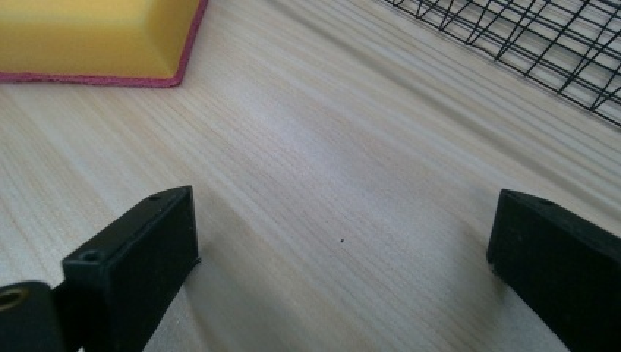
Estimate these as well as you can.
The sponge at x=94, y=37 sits 10.7 cm from the camera.
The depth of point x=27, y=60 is 11.7 cm.
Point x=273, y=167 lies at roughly 11.3 cm from the camera.
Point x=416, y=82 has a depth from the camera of 12.9 cm.
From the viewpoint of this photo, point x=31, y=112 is 12.6 cm away.
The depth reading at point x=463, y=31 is 14.3 cm.
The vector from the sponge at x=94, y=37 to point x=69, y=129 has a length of 3.8 cm.
